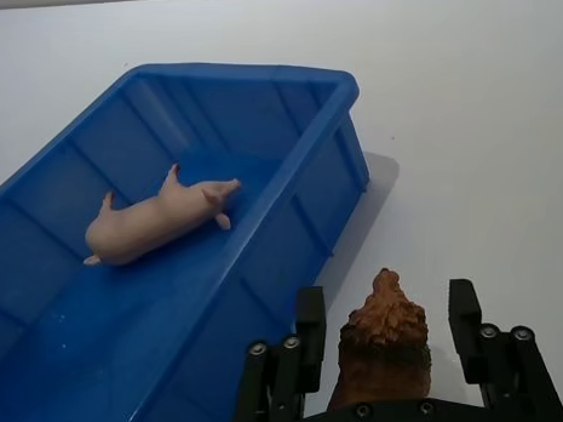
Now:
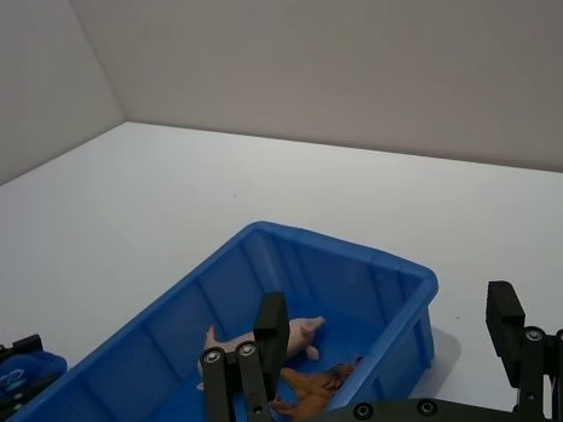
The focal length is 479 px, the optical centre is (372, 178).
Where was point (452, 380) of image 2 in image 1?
[390, 202]
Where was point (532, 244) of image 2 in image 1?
[467, 51]
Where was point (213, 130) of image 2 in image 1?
[93, 2]
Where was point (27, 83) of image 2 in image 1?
out of view
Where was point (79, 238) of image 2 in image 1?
out of view
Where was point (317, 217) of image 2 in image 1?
hidden
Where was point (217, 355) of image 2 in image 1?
on the gripper
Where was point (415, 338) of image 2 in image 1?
[341, 157]
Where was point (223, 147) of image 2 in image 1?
[107, 17]
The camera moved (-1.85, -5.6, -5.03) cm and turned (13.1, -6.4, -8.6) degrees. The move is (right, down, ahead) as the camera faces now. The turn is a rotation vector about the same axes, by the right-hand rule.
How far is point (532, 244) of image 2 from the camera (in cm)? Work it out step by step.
In image 1: (467, 51)
Lens distortion: small
With the camera's turn undone = (467, 51) rotated by (-13.1, 6.4, 8.6) degrees = (530, 180)
Disparity in y = 180 - 244 = -64 px
Pixels from centre = 180 - 178 = 2 px
Depth = (focal length * move down - pixels from centre * move ahead) / disparity = (479 * (-5.6) - 2 * (-5.03)) / (-64) = (-2682.4 - (-10.06)) / (-64) = -2672.34 / (-64) = 41.8 cm
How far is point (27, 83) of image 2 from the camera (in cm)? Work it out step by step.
In image 1: out of view, so can't triangulate
Depth: about 79.2 cm
